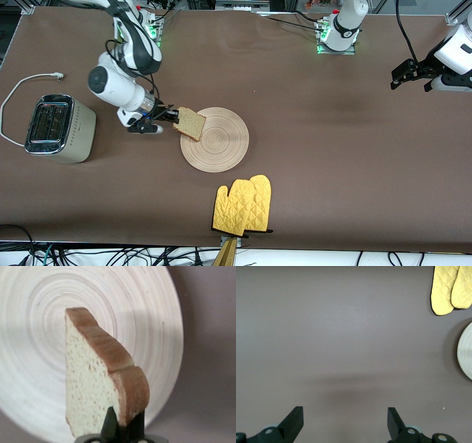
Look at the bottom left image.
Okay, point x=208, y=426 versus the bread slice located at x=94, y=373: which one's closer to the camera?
the bread slice located at x=94, y=373
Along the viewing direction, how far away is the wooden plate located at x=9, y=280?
approx. 340 mm
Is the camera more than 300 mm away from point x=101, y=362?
no
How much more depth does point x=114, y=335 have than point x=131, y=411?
approx. 165 mm
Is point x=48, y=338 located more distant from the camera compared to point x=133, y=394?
yes
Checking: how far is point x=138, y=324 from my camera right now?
approx. 287 mm
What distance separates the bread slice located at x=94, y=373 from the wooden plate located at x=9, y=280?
approx. 231 mm
